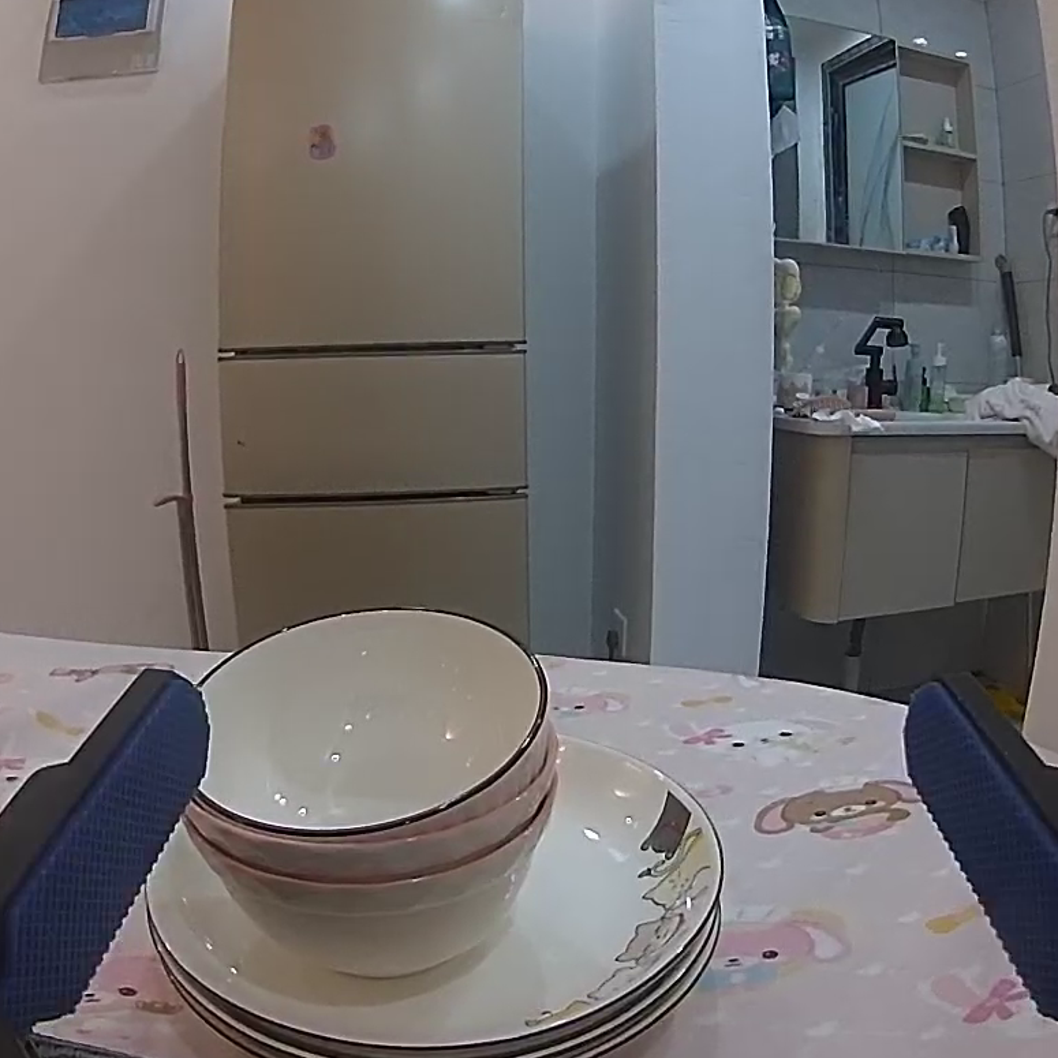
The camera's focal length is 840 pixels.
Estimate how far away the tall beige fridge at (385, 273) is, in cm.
141.5
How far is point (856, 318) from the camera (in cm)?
204.5
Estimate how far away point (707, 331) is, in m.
1.54
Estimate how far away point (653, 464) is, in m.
1.56
